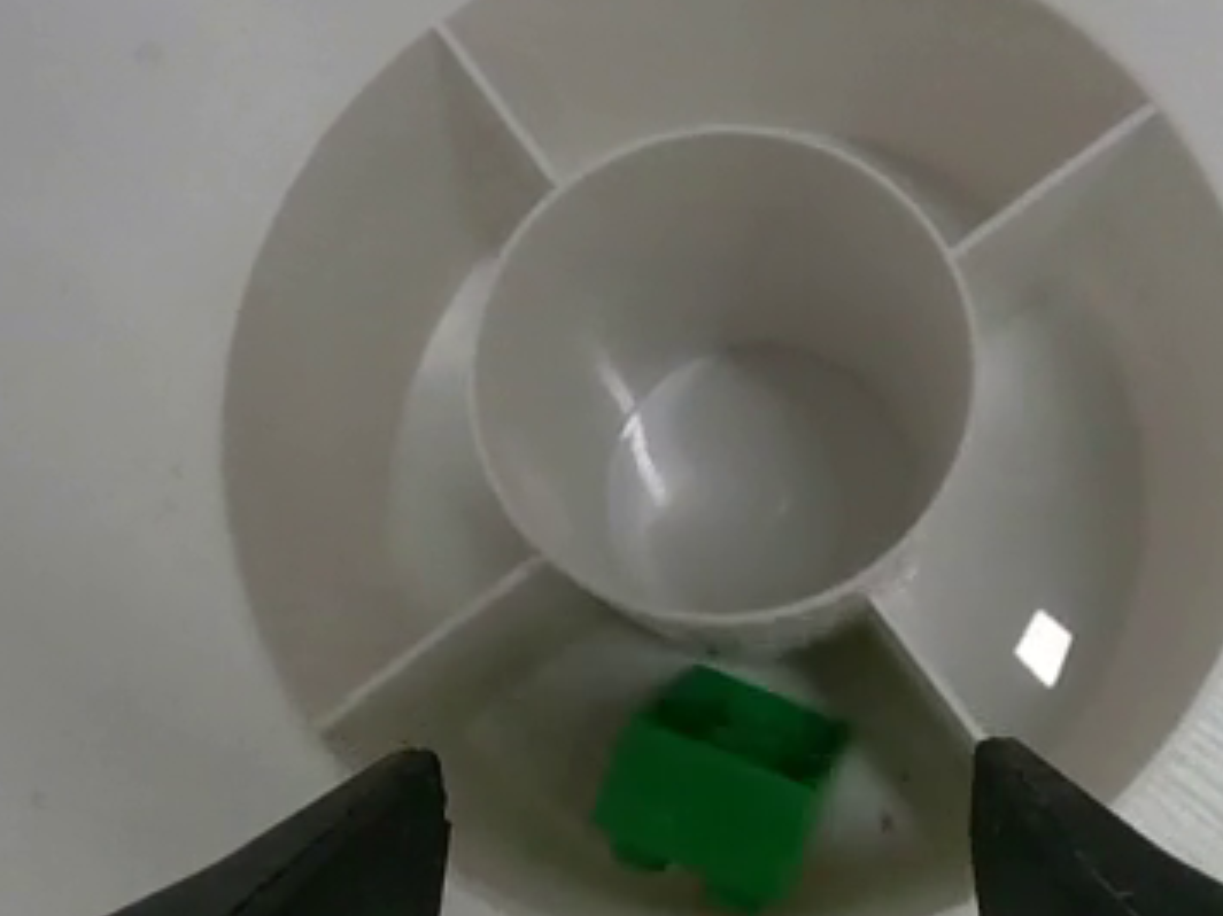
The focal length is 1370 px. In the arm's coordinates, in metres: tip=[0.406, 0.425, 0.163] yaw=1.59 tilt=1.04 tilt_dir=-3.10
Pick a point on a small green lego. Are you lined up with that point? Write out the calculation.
Small green lego: at (721, 769)
Where the gripper would land if lowered vertically: (737, 787)
Offset right in the picture ≈ -0.003 m
Offset up in the picture ≈ 0.003 m
Picture right, in the arm's axes = (cos(yaw), sin(yaw)) = (cos(1.59), sin(1.59)) = (-0.019, 1.000)
Picture up, in the arm's axes = (-sin(yaw), cos(yaw)) = (-1.000, -0.019)
Move = offset right × picture right + offset up × picture up = -0.003 × (-0.019, 1.000) + 0.003 × (-1.000, -0.019) = (-0.003, -0.003) m
New position = tip + move = (0.406, 0.425) + (-0.003, -0.003) = (0.403, 0.422) m
Length of the move = √((-0.003)² + (-0.003)²) = 0.004 m
Lined up (within 0.02 m)? 0.004 < 0.02, so yes
